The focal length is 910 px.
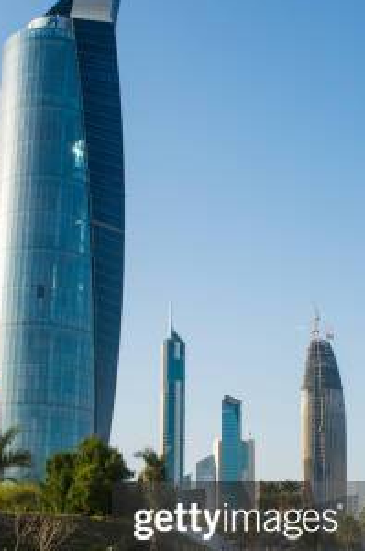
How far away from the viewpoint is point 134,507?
6429 centimetres

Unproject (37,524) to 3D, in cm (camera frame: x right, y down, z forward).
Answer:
(-837, 1443, 5177)

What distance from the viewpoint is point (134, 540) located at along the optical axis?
5692 cm

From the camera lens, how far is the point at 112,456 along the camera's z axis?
69501 mm

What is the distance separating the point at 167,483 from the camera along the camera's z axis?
6771 centimetres

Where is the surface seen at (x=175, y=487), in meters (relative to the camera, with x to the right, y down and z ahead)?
(-0.58, 16.74, 70.45)

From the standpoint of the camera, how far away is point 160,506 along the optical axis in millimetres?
64327

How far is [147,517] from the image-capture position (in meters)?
60.4

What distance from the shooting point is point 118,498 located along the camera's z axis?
6566cm

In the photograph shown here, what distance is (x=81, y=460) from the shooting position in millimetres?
69521

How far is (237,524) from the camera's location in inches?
3033
